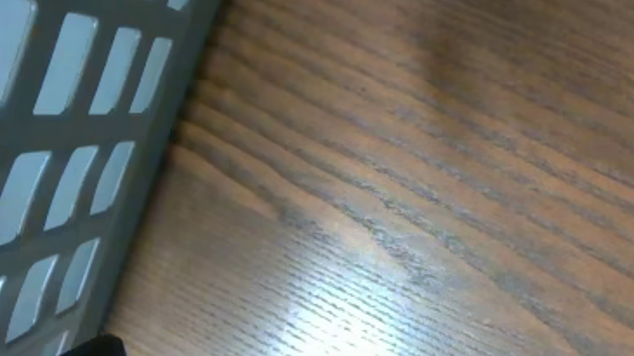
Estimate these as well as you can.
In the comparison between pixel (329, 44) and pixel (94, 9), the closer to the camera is pixel (94, 9).
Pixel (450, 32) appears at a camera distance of 9 inches.
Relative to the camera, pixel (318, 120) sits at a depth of 9 inches.
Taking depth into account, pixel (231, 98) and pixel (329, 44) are 2 inches apart.
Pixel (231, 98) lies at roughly 10 inches from the camera.
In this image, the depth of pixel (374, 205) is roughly 9 inches.
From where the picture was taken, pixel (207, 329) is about 10 inches away.
